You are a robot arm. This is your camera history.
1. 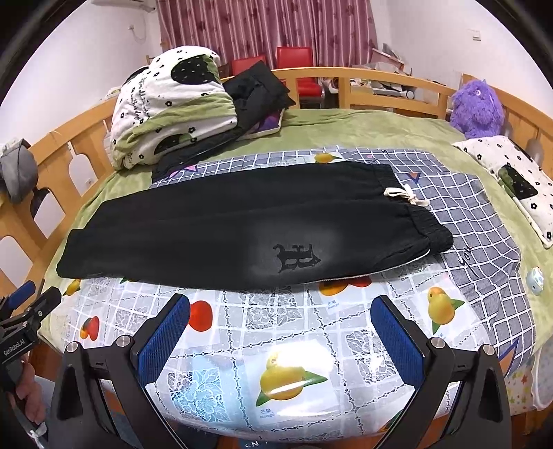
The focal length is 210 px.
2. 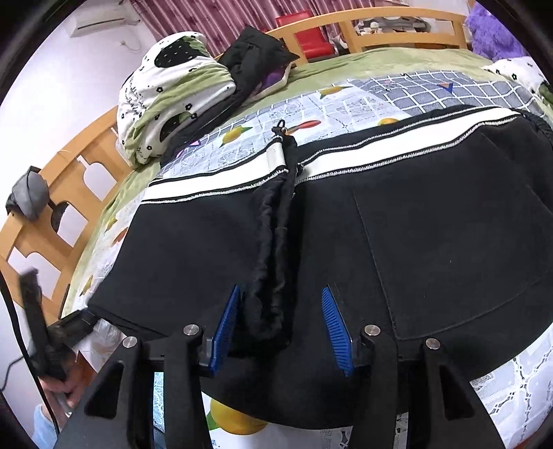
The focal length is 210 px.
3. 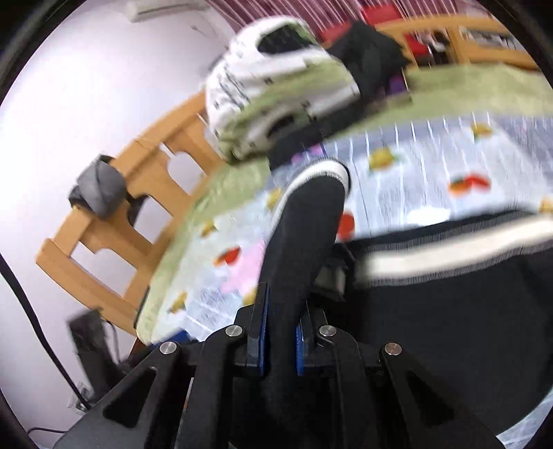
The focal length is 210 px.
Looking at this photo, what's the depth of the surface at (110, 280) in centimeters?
Roughly 61 cm from the viewpoint.
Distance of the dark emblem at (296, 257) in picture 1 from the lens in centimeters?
It's roughly 33 cm from the lens.
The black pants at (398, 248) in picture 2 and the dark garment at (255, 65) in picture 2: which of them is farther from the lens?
The farther one is the dark garment.
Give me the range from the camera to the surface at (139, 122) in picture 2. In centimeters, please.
Depth: 59 cm.
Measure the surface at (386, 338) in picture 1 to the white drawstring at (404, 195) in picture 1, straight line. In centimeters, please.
roughly 40 cm
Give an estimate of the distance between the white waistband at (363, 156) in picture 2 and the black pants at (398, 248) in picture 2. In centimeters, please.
About 12 cm, straight-line.
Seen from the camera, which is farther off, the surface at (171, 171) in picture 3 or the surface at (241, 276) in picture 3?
The surface at (171, 171) in picture 3, by depth.
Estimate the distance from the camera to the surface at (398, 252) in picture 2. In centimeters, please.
14 cm from the camera.
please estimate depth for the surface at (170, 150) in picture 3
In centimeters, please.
Approximately 76 cm.
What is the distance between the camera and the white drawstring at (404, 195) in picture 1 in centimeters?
39 cm.
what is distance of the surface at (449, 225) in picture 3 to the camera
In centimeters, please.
Around 21 cm.
